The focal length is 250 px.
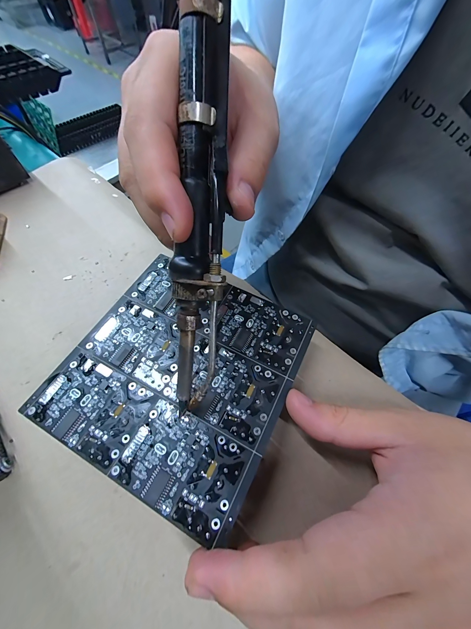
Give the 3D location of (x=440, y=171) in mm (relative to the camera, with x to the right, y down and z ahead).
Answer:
(145, -102, 178)

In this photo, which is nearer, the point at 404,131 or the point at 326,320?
the point at 404,131

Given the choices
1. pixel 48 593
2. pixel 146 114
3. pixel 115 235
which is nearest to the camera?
pixel 146 114

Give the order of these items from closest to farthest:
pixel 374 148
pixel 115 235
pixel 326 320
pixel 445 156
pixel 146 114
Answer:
pixel 146 114
pixel 445 156
pixel 374 148
pixel 115 235
pixel 326 320

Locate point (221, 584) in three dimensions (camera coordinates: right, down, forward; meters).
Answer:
(-0.005, 0.098, 0.091)

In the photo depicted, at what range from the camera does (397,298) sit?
0.232m

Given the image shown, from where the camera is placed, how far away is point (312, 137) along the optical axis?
20.8 cm

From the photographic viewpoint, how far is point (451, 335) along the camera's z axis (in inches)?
8.07

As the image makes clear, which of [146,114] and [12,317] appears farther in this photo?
[12,317]

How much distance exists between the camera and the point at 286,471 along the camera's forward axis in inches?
6.22

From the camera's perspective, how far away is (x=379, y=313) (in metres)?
0.261

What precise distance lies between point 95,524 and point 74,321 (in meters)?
0.142

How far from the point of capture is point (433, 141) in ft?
0.563

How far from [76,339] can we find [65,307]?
3.7 centimetres

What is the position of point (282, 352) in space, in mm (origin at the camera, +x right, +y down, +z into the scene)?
(32, 25, 168)

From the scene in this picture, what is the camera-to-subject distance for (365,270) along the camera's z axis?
0.237 metres

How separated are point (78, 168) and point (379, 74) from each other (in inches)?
12.90

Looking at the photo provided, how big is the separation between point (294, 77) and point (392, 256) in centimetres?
16.6

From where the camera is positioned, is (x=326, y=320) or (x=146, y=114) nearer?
(x=146, y=114)

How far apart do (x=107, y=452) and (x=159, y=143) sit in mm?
155

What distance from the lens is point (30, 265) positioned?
0.773ft

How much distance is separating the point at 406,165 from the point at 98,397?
272mm

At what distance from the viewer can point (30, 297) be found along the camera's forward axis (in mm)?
221
